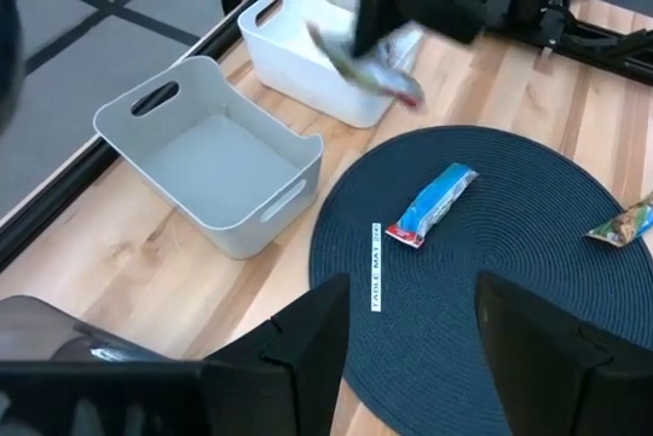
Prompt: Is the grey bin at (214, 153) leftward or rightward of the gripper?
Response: To grasp the grey bin at (214, 153), the jaws have to slide left.

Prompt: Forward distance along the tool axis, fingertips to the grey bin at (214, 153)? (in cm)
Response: In the pointing direction, the distance still to close between the jaws and the grey bin at (214, 153) is 35.9 centimeters.

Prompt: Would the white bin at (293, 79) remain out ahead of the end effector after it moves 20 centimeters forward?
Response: yep

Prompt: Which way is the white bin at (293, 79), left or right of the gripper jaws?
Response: To bring the tool in line with the white bin at (293, 79), nudge it left.

